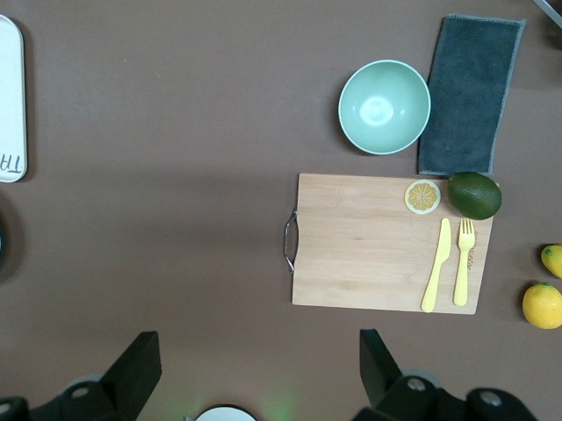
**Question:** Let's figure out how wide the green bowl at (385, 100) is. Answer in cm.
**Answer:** 13.4

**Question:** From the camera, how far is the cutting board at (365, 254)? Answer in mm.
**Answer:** 587

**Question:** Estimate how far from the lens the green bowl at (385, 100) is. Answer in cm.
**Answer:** 53.3

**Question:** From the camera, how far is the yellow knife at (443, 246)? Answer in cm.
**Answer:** 57.7

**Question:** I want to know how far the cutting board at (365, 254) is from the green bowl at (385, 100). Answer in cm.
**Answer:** 25.6

